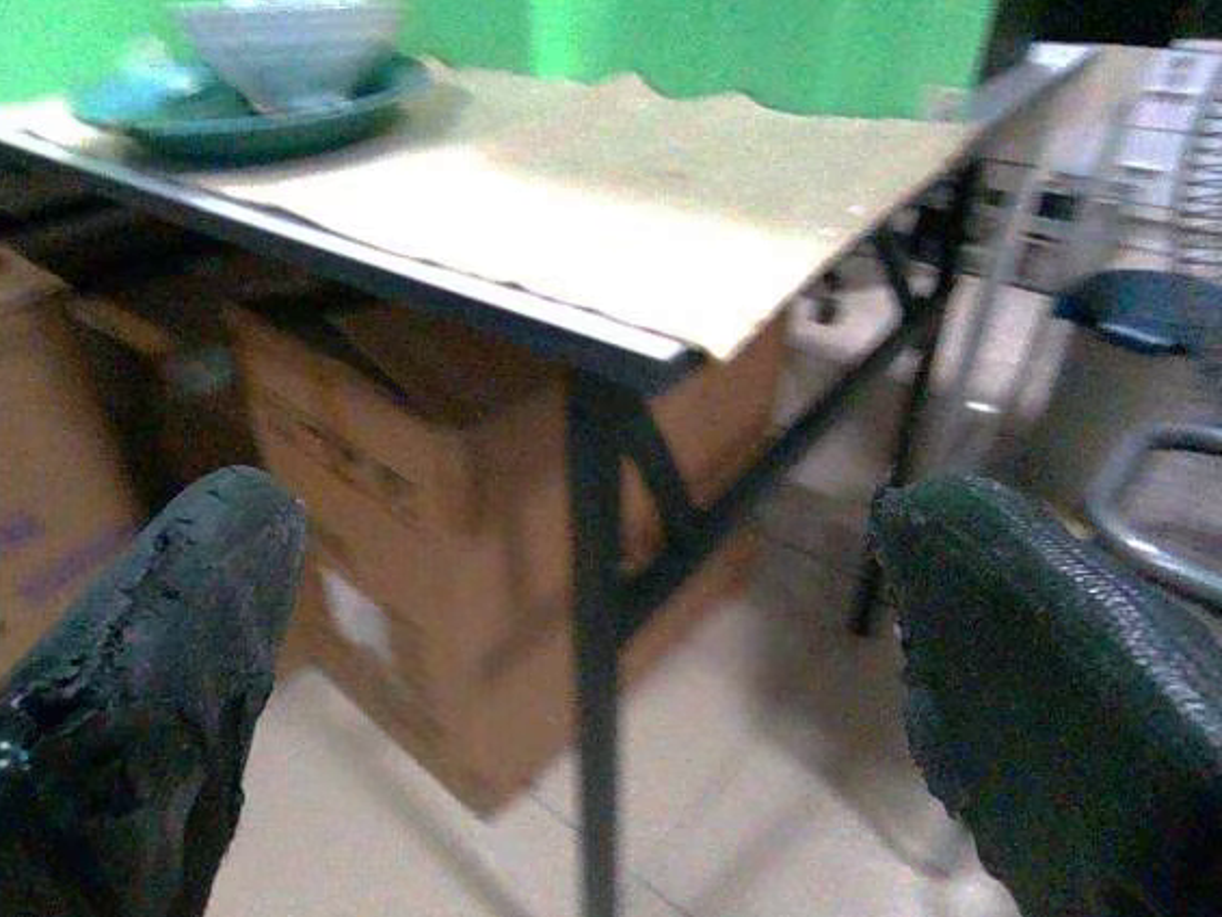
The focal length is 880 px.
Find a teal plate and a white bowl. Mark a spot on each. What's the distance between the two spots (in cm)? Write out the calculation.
Teal plate: at (167, 100), depth ≈ 59.8 cm
White bowl: at (262, 59), depth ≈ 52.4 cm
Offset in the image plane ≈ 8.8 cm
Depth offset = 59.8 - 52.4 = 7.4 cm
Total distance = sqrt(offset in the image plane^2 + depth offset^2) = sqrt(8.8^2 + 7.4^2) = 11.5 cm
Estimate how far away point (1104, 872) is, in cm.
6.5
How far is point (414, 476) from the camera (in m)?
0.67
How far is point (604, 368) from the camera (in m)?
0.31
